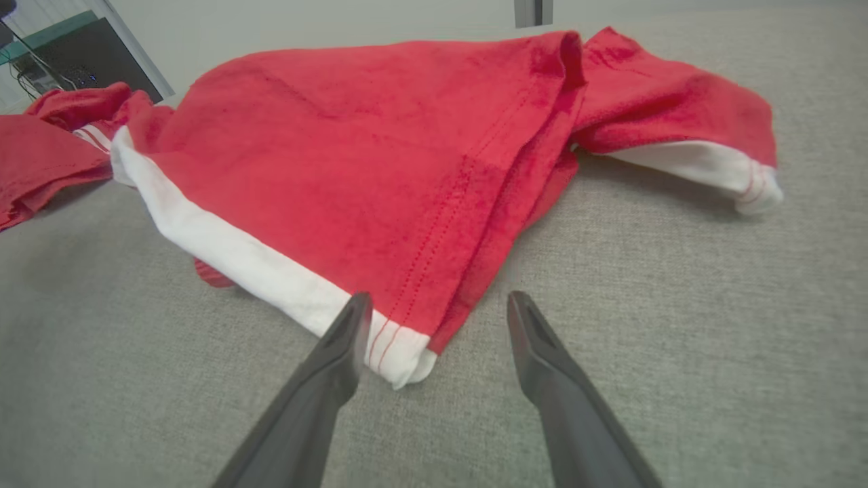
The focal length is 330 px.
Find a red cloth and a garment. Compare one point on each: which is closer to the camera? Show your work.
Red cloth: pixel (68, 156), depth ≈ 27.5 cm
Garment: pixel (348, 170), depth ≈ 15.2 cm
Depths: 15.2 < 27.5
Answer: garment
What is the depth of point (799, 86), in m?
0.165
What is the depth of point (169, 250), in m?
0.195
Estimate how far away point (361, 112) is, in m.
0.169
